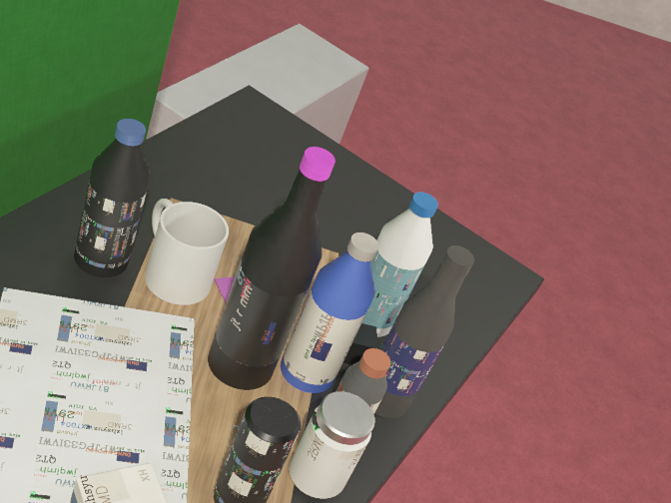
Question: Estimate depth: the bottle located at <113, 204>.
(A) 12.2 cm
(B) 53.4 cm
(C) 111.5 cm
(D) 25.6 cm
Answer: (C) 111.5 cm

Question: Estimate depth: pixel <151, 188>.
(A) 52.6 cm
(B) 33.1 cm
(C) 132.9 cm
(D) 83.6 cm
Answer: (C) 132.9 cm

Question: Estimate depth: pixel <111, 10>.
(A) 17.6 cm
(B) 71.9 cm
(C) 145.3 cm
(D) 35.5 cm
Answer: (C) 145.3 cm

